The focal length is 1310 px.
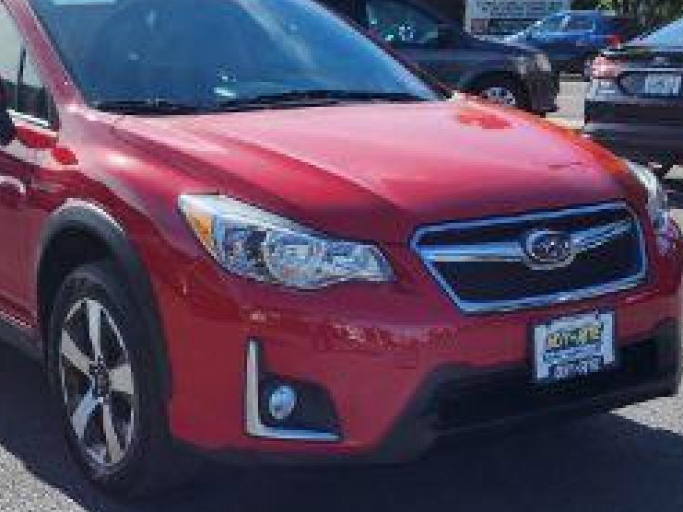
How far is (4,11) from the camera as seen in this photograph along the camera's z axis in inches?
192

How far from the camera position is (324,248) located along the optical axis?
3.50 metres

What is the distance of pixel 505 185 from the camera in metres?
3.79

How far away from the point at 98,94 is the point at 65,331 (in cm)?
81

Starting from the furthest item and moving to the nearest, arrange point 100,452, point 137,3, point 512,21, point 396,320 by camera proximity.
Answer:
1. point 512,21
2. point 137,3
3. point 100,452
4. point 396,320

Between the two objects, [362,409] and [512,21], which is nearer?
[362,409]

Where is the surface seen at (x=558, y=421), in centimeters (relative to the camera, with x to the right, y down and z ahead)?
(61, 47, 376)

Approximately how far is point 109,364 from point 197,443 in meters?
0.49

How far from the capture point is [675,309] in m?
4.08

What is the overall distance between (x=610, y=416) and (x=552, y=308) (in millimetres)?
1464

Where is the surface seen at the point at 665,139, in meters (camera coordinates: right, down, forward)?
(2.31, -0.84, 9.52)

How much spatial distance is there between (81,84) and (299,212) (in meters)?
1.26

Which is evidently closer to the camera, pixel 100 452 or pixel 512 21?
pixel 100 452

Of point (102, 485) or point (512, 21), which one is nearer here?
point (102, 485)

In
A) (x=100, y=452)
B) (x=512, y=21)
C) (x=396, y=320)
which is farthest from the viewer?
(x=512, y=21)

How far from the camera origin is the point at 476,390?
3.59 metres

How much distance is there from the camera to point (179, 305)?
3.64 m

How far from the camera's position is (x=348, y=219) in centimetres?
353

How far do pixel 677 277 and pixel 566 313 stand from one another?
0.61 metres

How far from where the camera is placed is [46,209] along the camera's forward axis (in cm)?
423

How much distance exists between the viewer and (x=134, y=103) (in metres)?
4.35

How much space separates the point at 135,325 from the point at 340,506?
876 mm

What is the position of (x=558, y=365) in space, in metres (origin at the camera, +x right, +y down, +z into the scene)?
(0.61, 0.31, 3.71)
